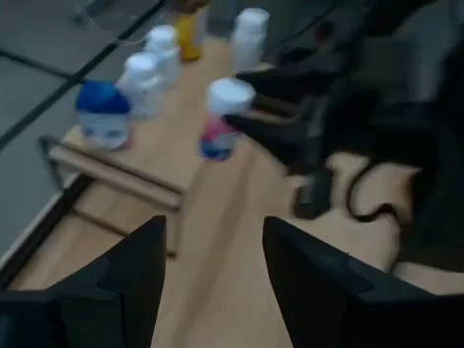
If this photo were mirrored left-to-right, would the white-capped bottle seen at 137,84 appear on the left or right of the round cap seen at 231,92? Right
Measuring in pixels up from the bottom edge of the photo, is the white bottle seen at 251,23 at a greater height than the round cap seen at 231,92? Yes
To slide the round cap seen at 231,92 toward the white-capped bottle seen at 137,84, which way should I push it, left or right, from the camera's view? Left
